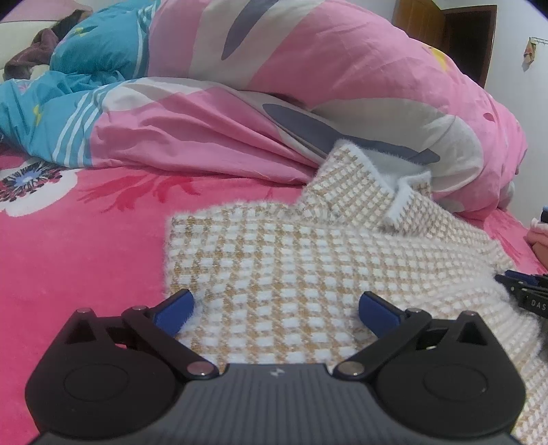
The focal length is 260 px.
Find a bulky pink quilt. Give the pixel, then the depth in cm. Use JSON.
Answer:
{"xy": [343, 86], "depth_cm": 25.5}

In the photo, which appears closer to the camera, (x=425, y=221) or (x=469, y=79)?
(x=425, y=221)

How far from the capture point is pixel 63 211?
0.198m

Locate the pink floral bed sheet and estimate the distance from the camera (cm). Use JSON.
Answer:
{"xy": [86, 246], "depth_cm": 17.1}

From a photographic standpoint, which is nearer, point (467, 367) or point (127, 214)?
point (467, 367)

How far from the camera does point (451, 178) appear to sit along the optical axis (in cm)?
30.5

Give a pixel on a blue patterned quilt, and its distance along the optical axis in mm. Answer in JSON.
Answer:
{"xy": [86, 68], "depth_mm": 376}

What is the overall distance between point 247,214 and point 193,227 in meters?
0.046

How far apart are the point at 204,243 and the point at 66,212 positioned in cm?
17.2

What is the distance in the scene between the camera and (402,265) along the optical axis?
18.8 cm

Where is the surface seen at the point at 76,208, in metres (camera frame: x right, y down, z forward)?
(-0.209, -0.026, 0.207)

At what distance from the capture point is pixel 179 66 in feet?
1.055

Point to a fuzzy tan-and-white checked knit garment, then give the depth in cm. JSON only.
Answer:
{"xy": [281, 253], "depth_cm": 17.2}

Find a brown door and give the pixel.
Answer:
(421, 20)

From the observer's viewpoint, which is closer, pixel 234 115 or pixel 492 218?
pixel 234 115

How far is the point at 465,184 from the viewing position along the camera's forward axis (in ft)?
0.993

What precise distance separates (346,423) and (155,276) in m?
0.163

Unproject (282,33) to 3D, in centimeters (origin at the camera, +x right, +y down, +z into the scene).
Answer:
(0.8, -23.5, 23.2)

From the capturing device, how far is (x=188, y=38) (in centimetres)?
27.5

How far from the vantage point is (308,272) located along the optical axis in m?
0.160

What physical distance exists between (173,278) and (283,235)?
0.272 feet

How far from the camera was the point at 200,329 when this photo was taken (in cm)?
12.4
